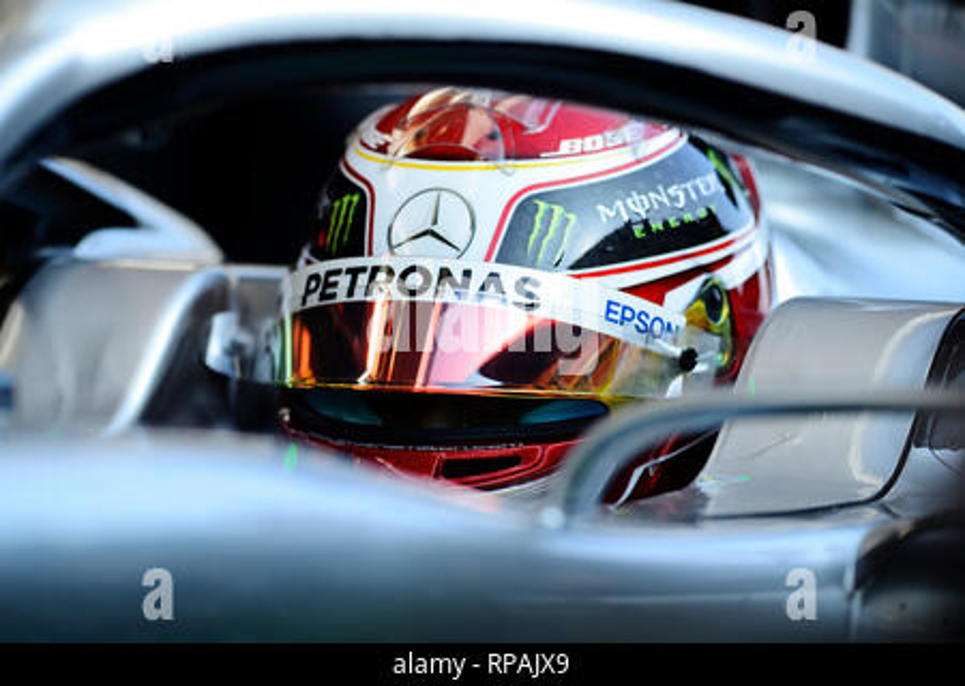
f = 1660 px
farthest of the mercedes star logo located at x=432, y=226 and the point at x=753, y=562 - the mercedes star logo located at x=432, y=226
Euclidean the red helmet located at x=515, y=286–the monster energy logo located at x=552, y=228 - 1.8 inches
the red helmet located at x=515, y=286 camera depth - 39.7 inches
